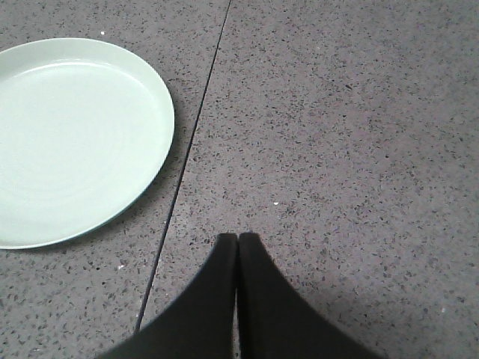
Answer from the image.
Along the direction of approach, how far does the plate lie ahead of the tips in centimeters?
The axial distance from the jaws to the plate is 19.8 cm.
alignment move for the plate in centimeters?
Lining the jaws up with the plate requires a translation of 12.0 cm left and 0.3 cm up.
